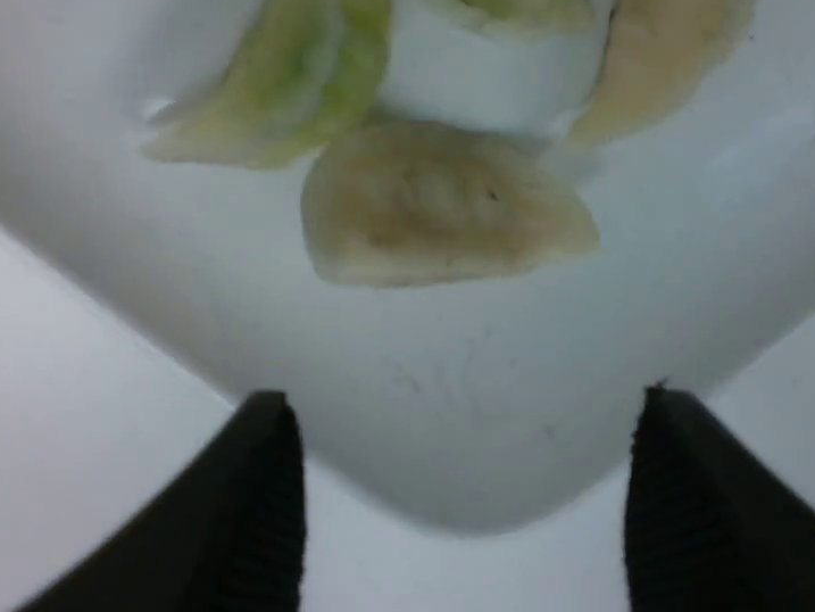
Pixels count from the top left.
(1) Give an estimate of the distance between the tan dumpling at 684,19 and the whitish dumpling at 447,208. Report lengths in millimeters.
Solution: roughly 54 mm
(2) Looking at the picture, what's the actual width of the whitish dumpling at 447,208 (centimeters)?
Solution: 3.0 cm, roughly.
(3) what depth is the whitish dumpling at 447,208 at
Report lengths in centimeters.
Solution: 18.5 cm from the camera.
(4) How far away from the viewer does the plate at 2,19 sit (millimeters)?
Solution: About 169 mm.
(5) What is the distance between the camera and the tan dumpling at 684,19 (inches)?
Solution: That's 7.1 in.
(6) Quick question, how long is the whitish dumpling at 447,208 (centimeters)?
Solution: I'd guess 5.3 cm.
